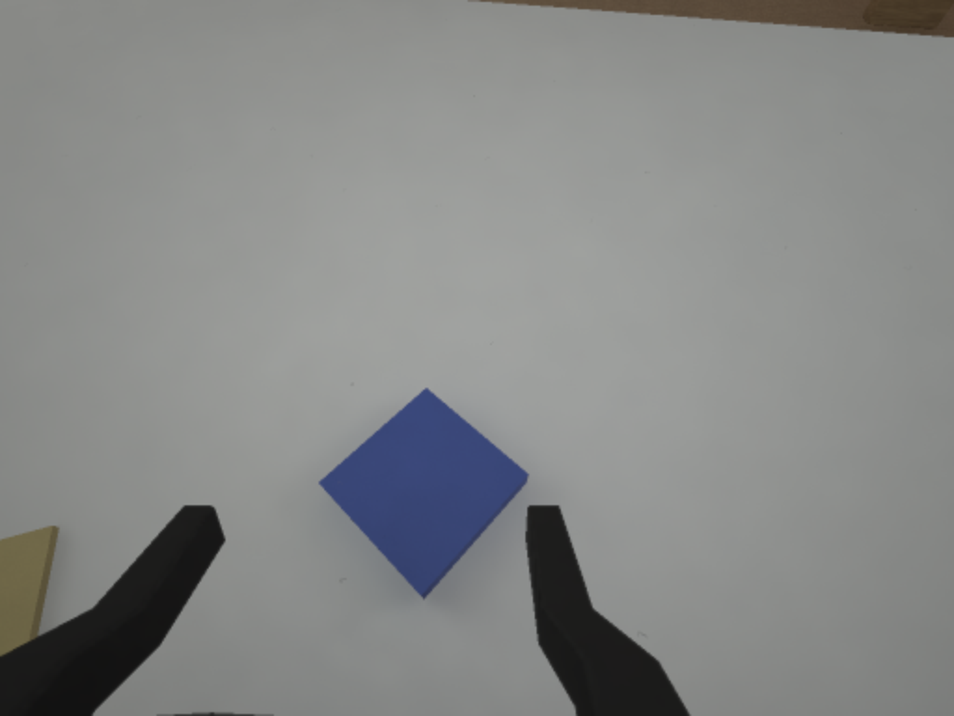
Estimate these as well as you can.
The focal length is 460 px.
How far do I shift left or right to line up with the tile at pixel (425, 489)? Report lengths in meters.
Right by 0.007 m

How far do I shift left or right to line up with point (340, 289)? Report lengths in meters.
Left by 0.042 m

How far do I shift left or right to line up with point (261, 485)? Report lengths in meters.
Left by 0.054 m

How far do I shift left or right to line up with point (761, 278)? Report lengths in meters.
Right by 0.162 m

How far off is point (261, 485) from whoever took this picture? Report lengths in meters.
0.168 m

How much does the wrist need to advance for the fingertips to be even with the tile at pixel (425, 489)? Report lengths in meters.
0.043 m

